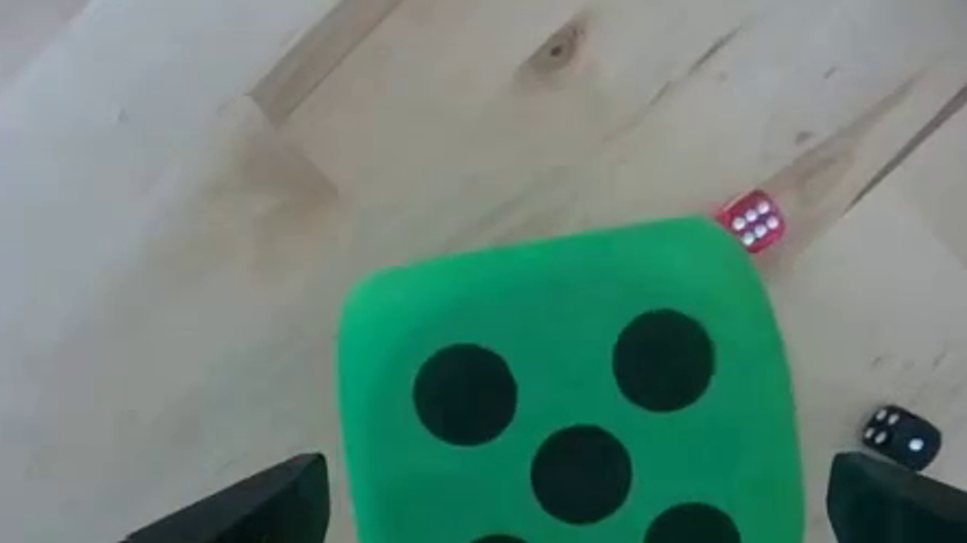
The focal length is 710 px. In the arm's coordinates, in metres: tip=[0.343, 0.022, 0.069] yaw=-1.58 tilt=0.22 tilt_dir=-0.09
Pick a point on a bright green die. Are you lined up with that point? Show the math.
Bright green die: at (568, 459)
Where the gripper would land: (580, 465)
Gap right in the image ≈ -0.002 m
Gap up in the image ≈ 0.001 m
Image right, in the arm's axes = (cos(yaw), sin(yaw)) = (cos(-1.58), sin(-1.58)) = (-0.009, -1.000)
Image up, in the arm's axes = (-sin(yaw), cos(yaw)) = (1.000, -0.009)
Move = gap right × image right + gap up × image up = -0.002 × (-0.009, -1.000) + 0.001 × (1.000, -0.009) = (0.001, 0.002) m
New position = tip + move = (0.343, 0.022) + (0.001, 0.002) = (0.344, 0.024) m
Length of the move = √(0.001² + 0.002²) = 0.002 m
Lined up (within 0.02 m)? 0.002 < 0.02, so yes
